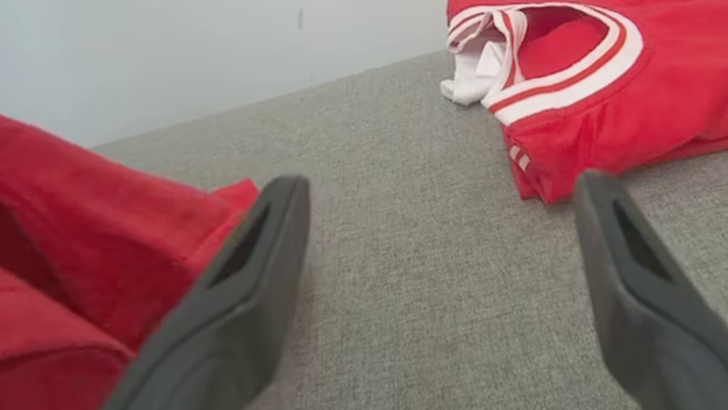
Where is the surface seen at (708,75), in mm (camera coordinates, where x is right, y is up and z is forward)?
(125, 46, 225)

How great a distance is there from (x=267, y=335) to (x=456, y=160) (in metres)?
0.21

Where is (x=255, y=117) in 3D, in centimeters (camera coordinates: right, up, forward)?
(-6.2, 5.2, 39.9)

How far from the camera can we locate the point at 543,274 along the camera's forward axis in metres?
0.22

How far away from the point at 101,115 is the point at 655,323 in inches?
23.34

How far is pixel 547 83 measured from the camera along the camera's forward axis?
0.772ft

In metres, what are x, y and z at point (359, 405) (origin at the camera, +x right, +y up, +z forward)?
(0.000, -0.058, 0.205)

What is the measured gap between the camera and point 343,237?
0.874 feet

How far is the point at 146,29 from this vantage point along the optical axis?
0.56m

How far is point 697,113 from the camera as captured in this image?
21.8cm

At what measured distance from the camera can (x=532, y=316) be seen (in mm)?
207

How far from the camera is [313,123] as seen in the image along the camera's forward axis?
363 mm

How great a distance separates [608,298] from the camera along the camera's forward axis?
0.08m

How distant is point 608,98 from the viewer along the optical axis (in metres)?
0.23

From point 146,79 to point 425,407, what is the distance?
46.2 cm

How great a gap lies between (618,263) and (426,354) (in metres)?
0.13

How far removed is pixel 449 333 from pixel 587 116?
0.09 meters
